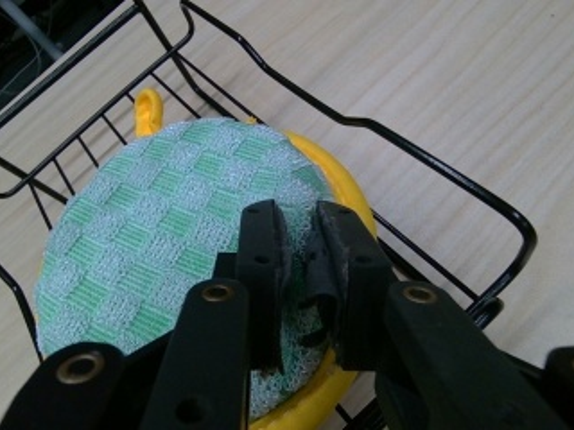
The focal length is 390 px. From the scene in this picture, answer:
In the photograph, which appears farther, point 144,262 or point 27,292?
point 27,292

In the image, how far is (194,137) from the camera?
0.14 m

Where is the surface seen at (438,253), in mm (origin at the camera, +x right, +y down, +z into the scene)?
(61, 16, 161)

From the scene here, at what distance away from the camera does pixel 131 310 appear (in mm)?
100

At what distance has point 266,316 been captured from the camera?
72 millimetres

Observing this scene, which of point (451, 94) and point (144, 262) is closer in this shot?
point (144, 262)

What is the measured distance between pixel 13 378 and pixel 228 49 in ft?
0.74

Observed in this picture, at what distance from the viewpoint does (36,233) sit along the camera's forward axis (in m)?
0.23

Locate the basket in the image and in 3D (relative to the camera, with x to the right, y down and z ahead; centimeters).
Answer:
[438, 169], at (4.3, -1.3, 11.4)

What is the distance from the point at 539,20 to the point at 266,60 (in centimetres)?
14.1

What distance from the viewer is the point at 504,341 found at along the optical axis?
0.466 ft

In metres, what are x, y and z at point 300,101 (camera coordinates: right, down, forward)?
(0.007, -0.063, 0.215)

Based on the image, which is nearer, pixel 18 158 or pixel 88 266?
pixel 88 266

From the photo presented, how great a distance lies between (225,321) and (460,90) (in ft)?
0.58

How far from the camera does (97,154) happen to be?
24.3 cm

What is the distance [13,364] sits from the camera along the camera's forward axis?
0.638 feet

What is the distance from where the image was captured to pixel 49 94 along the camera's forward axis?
0.29 m

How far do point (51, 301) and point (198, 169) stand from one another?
0.210 ft
